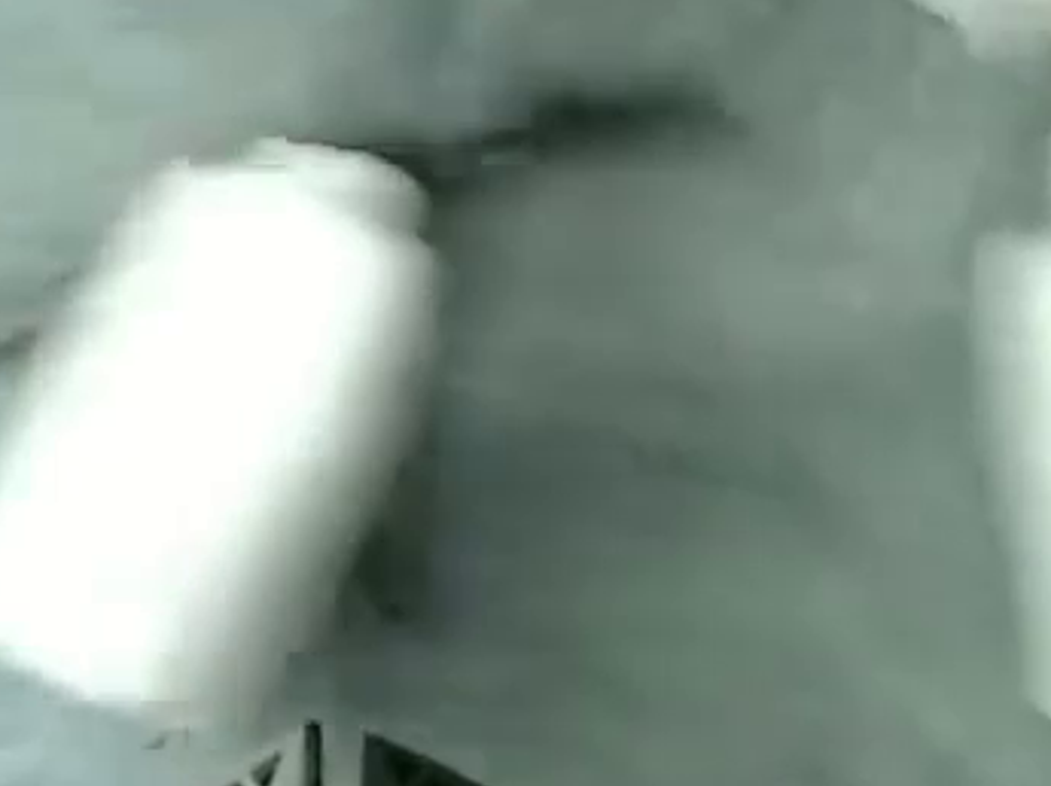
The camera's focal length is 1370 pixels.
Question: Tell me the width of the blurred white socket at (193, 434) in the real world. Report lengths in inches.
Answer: 1.6 inches

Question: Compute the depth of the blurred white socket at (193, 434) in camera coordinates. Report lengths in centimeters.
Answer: 11.8 centimeters

